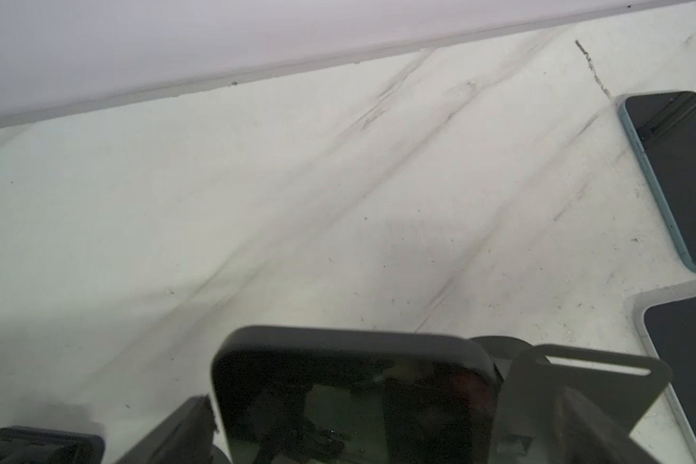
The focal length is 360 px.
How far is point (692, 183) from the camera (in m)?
0.277
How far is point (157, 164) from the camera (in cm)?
30.2
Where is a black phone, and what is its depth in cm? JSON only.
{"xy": [358, 416], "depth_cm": 9.0}
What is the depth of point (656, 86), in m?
0.327
